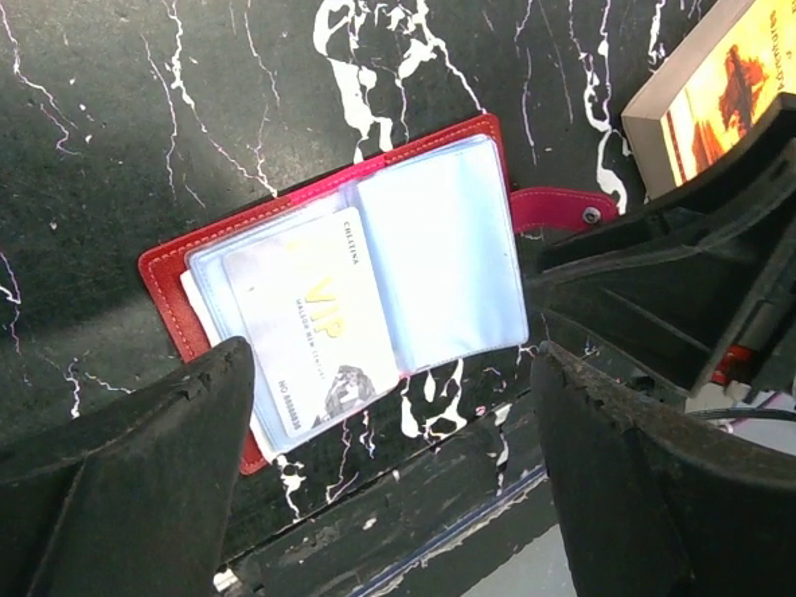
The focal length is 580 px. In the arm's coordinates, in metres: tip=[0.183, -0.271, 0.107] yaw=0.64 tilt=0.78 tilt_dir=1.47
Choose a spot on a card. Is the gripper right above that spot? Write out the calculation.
Card: at (301, 274)
Where the gripper would land: (267, 267)
Gap right in the image: about 0.013 m
Gap up in the image: about -0.006 m
Image right, in the arm's axes = (cos(yaw), sin(yaw)) = (cos(0.64), sin(0.64)) = (0.802, 0.597)
Image up, in the arm's axes = (-sin(yaw), cos(yaw)) = (-0.597, 0.802)
Move = gap right * image right + gap up * image up = 0.013 * (0.802, 0.597) + (-0.006) * (-0.597, 0.802) = (0.014, 0.003) m
Goal = tip + move = (0.183, -0.271) + (0.014, 0.003) = (0.197, -0.268) m
Length of the move = sqrt(0.014^2 + 0.003^2) = 0.014 m
Lined up (within 0.02 m)? 0.014 < 0.02, so yes
